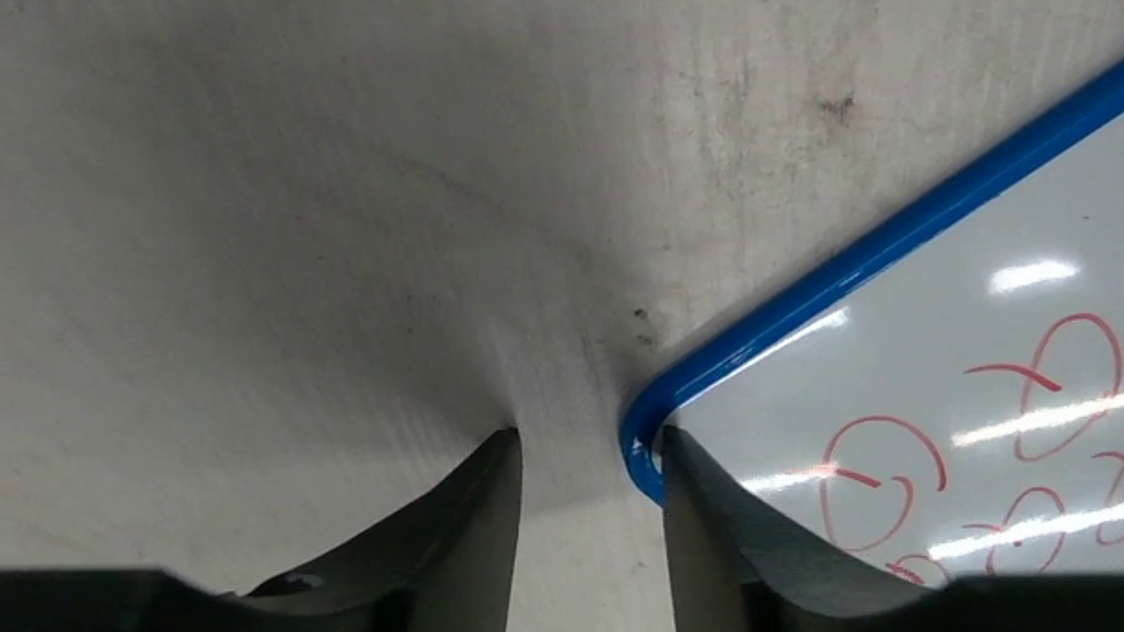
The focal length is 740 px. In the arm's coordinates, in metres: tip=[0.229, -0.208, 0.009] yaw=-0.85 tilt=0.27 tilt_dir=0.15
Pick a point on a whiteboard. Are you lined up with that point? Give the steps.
Whiteboard: at (956, 403)
Going straight down, the gripper lands at: (569, 439)
Gap right in the image ≈ 0.085 m
Gap up in the image ≈ 0.001 m
Image right, in the arm's axes = (cos(yaw), sin(yaw)) = (cos(-0.85), sin(-0.85)) = (0.660, -0.751)
Image up, in the arm's axes = (-sin(yaw), cos(yaw)) = (0.751, 0.660)
Move = gap right * image right + gap up * image up = 0.085 * (0.660, -0.751) + 0.001 * (0.751, 0.660) = (0.057, -0.063) m
New position = tip + move = (0.229, -0.208) + (0.057, -0.063) = (0.286, -0.271) m
Distance to move = sqrt(0.057^2 + (-0.063)^2) = 0.085 m
Lined up (within 0.02 m)? 0.085 >= 0.02, so no
